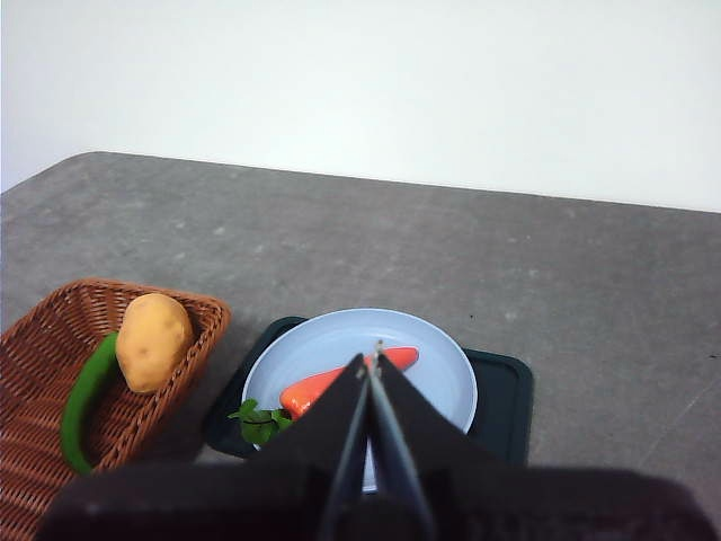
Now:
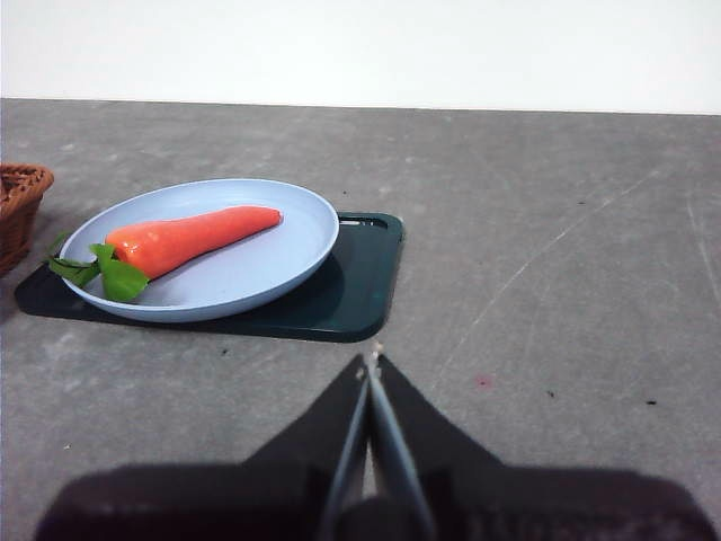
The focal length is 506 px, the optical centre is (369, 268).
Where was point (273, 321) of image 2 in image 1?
hidden
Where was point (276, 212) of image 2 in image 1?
[413, 350]
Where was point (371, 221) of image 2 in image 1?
[501, 366]
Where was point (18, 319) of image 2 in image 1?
[206, 454]
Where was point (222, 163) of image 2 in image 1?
[355, 265]
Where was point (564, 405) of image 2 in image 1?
out of view
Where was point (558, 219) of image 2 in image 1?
[689, 379]
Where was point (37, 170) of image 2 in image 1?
[217, 308]
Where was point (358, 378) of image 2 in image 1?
on the gripper
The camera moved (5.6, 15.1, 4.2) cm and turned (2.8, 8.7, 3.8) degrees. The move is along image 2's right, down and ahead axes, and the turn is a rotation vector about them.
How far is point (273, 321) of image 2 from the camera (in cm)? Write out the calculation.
Same point in image 1: hidden, so can't triangulate
Estimated depth ≈ 33.5 cm
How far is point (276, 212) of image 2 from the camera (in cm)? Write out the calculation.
Same point in image 1: (413, 350)
Lens distortion: small
With the camera's turn undone = (413, 350) rotated by (-2.8, -8.7, -3.8) degrees = (342, 375)
Disparity in y = 375 - 212 = 163 px
Pixels from centre = 375 - 268 = 107 px
Depth = (focal length * move down - pixels from centre * move ahead) / disparity = (506 * 15.1 - 107 * 4.2) / 163 = (7640.6 - 449.4) / 163 = 7191.2 / 163 = 44.1 cm
